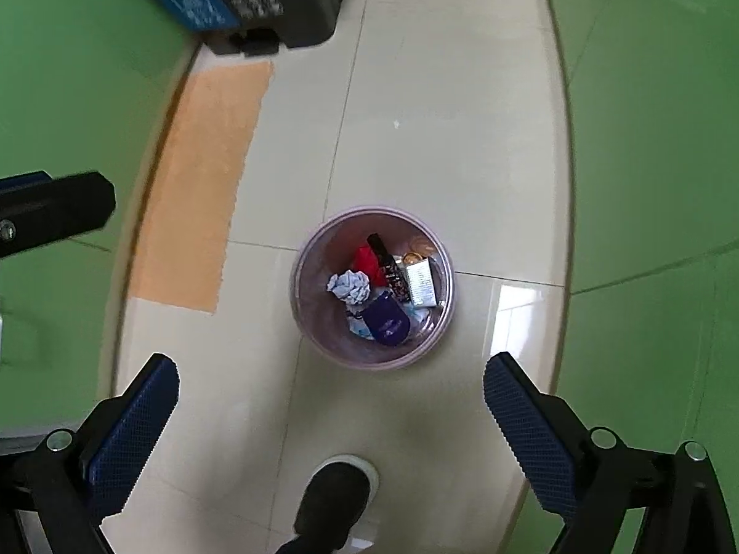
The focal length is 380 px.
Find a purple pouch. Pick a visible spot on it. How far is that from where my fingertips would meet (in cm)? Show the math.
Where the fingertips would meet: pixel (335, 360), depth ~ 12.9 cm
Purple pouch: pixel (384, 317), depth ~ 56.7 cm
Forward = object depth - fingertip depth = 56.7 - 12.9 = 43.8 cm
Right of the fingertips ~ 7.8 cm
Down from the fingertips ~ 5.7 cm
Total distance = sqrt(forward**2 + right**2 + down**2) = sqrt(43.8**2 + 7.8**2 + 5.7**2) = 44.9 cm
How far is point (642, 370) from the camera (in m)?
0.256
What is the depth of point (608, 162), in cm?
39.7
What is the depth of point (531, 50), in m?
0.660
